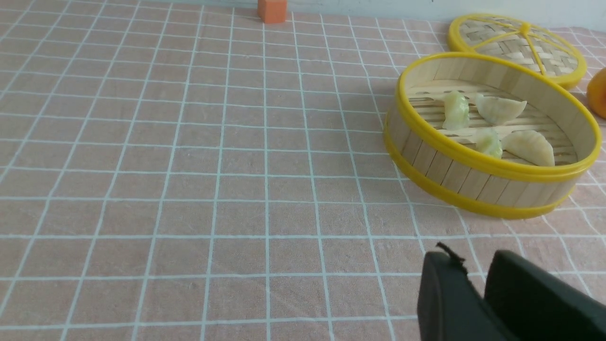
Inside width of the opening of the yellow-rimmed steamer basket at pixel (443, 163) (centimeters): 21.2
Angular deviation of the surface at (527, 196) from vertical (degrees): 1
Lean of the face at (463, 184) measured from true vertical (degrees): 1
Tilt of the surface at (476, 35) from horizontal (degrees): 11
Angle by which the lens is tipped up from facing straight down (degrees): 47
